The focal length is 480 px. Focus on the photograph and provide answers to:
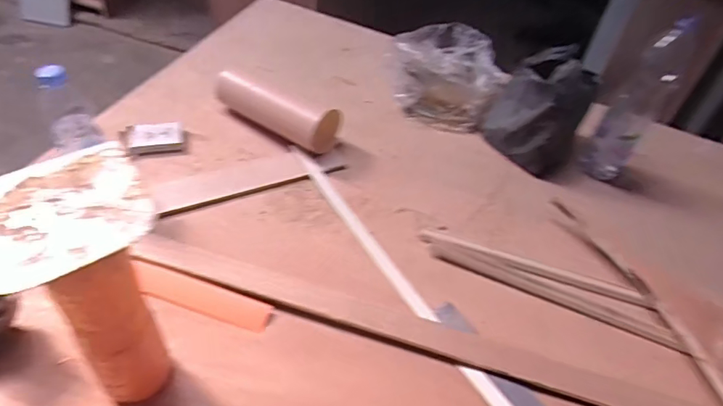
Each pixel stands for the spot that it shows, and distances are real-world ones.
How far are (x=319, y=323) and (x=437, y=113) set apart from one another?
54.9 cm

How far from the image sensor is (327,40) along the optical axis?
3.952 ft

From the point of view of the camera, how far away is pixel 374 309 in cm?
73.2

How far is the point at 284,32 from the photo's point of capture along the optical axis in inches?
48.05

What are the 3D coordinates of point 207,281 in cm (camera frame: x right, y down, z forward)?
(-22.4, 11.4, 70.1)

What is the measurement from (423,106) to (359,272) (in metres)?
0.447

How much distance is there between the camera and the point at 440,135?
99.4 cm

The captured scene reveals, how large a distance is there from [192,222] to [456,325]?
0.460 meters

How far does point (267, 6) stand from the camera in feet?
4.140

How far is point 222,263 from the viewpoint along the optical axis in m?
0.754

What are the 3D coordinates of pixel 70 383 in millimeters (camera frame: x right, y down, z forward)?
(-373, 233, 620)

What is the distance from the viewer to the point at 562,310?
30.54 inches

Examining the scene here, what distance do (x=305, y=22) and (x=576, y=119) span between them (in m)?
0.706

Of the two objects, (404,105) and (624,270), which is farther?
(404,105)

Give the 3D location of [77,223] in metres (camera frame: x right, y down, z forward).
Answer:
(-0.232, 0.017, 0.394)

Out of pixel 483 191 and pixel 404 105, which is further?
pixel 404 105

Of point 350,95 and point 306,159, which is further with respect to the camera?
point 350,95

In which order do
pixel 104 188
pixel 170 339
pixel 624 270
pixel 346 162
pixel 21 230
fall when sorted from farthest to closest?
pixel 346 162 → pixel 624 270 → pixel 170 339 → pixel 104 188 → pixel 21 230

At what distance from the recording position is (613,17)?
7.188ft

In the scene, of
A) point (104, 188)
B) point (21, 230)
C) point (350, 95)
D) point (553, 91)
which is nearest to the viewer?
point (21, 230)

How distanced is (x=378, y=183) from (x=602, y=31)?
1.907 m

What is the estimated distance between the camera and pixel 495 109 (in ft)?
3.322

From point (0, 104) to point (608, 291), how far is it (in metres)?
2.419
